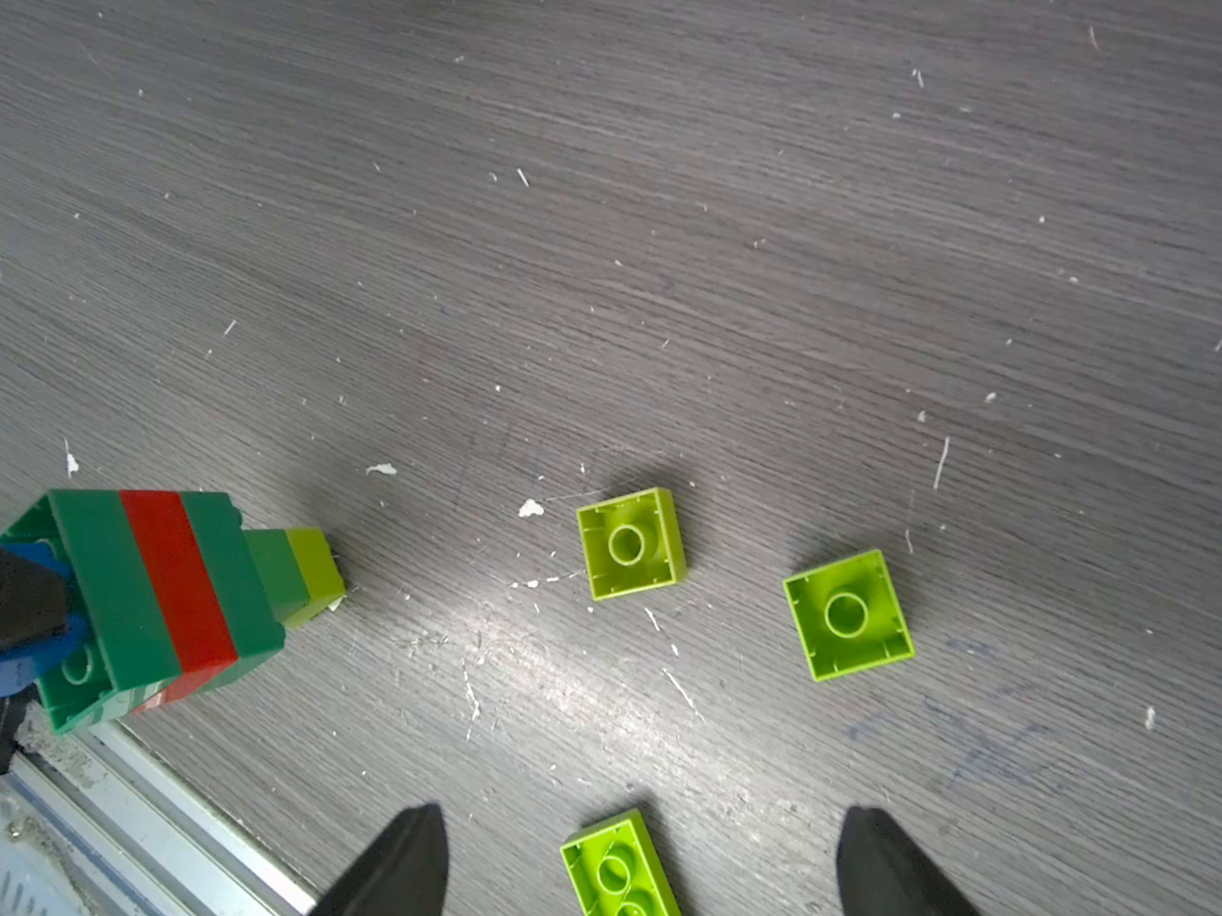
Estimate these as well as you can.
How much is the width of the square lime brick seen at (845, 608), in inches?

1.2 in

